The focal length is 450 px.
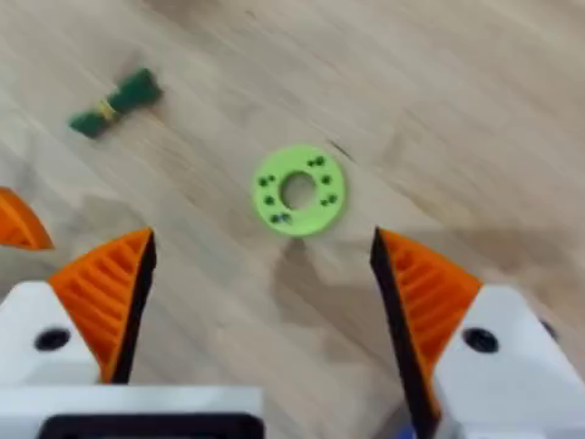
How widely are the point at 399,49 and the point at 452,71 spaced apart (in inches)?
2.12

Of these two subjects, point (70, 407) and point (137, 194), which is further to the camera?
point (137, 194)

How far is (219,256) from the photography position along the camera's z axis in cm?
45.7

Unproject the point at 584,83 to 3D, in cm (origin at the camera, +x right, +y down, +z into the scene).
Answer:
(25.4, -11.9, 40.8)

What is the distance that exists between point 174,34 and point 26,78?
0.628 ft

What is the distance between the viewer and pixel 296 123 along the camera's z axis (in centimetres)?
44.9

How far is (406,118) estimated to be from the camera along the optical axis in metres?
0.432

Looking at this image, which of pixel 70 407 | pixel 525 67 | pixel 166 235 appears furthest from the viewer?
pixel 166 235

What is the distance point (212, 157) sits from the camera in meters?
0.462

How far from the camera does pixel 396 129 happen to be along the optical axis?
0.434 metres

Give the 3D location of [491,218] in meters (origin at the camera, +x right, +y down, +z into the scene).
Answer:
(0.180, -0.001, 0.420)

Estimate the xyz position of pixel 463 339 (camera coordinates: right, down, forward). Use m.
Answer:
(0.050, 0.036, 0.137)

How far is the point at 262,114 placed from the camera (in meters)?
0.455

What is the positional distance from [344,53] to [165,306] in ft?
1.041

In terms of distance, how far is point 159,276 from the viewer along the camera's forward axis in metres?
0.466

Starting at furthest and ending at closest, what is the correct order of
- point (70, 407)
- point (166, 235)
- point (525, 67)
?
1. point (166, 235)
2. point (525, 67)
3. point (70, 407)

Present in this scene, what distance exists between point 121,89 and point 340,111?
0.738 ft

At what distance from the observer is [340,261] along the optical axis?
0.439 m

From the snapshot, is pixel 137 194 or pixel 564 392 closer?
pixel 564 392

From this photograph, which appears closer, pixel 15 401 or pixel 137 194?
pixel 15 401

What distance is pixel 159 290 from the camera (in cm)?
46.5

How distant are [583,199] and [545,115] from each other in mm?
81

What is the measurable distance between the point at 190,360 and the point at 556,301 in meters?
0.348
